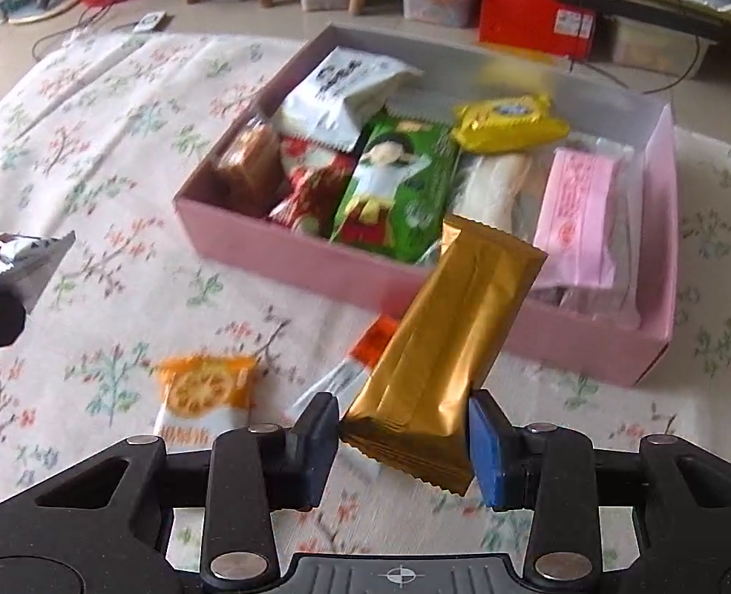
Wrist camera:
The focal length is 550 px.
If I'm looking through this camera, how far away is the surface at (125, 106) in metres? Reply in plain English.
The surface at (125, 106) sits 0.39m from the camera.
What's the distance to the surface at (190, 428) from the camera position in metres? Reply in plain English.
The z-distance from the camera to the surface at (190, 428) is 0.23m.
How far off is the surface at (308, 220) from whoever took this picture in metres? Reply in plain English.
The range from the camera to the surface at (308, 220) is 0.28m.
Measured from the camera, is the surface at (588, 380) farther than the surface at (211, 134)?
no
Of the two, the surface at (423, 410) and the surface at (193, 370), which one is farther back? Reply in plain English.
For the surface at (423, 410) versus the surface at (193, 370), the deeper object is the surface at (193, 370).
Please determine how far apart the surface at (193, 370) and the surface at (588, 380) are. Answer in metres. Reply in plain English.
The estimated distance from the surface at (588, 380) to the surface at (193, 370) is 0.19m.
